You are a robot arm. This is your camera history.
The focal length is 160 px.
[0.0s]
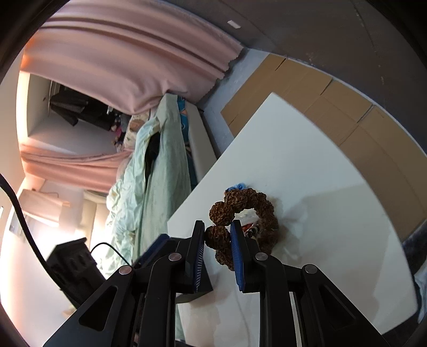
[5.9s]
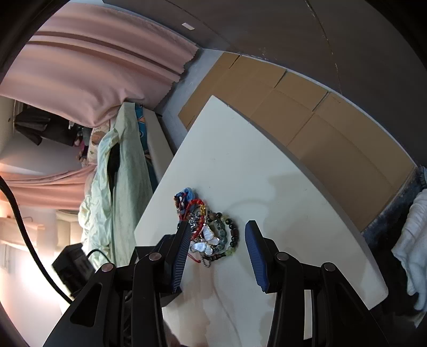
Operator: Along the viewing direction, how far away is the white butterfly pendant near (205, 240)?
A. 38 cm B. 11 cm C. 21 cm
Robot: C
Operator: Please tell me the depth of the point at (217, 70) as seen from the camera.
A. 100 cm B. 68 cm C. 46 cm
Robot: A
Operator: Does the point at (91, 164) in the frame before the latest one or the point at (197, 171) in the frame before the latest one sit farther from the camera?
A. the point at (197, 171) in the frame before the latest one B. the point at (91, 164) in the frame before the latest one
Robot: B
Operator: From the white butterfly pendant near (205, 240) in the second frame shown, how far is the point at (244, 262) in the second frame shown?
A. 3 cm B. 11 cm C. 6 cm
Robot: C
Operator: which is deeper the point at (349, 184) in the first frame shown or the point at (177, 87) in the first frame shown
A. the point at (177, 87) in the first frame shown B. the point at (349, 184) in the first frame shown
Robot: A
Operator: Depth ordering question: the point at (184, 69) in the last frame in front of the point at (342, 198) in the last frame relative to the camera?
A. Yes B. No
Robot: B
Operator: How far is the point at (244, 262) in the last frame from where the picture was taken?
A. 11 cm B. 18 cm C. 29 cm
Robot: B
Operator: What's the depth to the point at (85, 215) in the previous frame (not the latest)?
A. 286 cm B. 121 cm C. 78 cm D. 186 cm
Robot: D
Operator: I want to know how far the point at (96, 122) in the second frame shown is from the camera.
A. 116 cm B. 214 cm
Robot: A
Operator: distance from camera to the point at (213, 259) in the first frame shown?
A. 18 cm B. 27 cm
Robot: B
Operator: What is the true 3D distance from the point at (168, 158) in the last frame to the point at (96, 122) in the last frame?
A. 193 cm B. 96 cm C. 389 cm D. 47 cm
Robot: B
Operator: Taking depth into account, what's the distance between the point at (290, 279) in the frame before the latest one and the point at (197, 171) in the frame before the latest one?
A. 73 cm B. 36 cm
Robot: A
